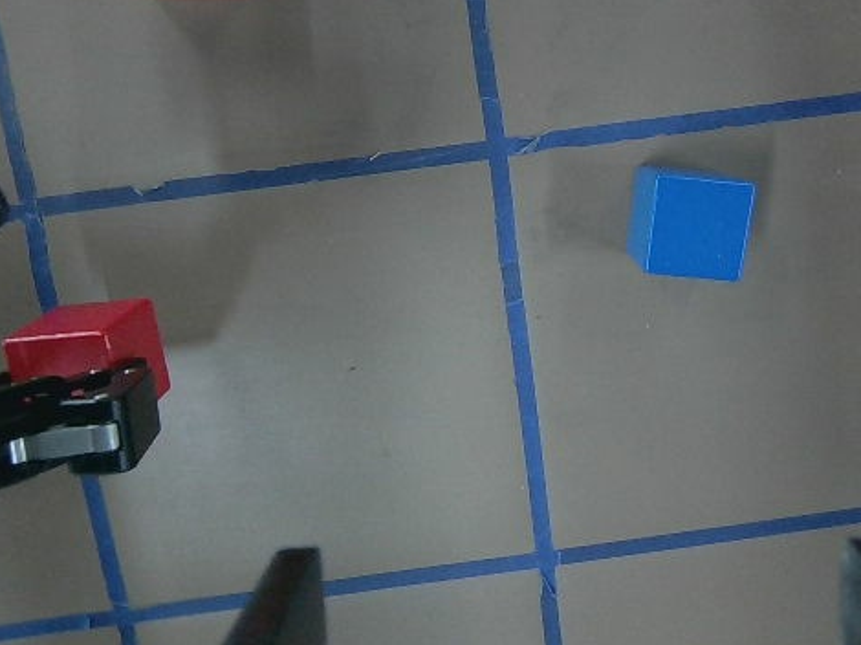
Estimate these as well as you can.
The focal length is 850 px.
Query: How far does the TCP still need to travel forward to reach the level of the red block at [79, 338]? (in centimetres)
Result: 21.3 centimetres.
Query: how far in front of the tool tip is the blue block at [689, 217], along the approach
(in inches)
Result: 10.2 inches.
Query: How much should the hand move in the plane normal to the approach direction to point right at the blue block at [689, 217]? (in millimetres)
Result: Right by 73 millimetres, up by 48 millimetres.
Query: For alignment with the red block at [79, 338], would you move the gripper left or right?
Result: Left.
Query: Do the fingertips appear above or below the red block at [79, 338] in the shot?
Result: Below.
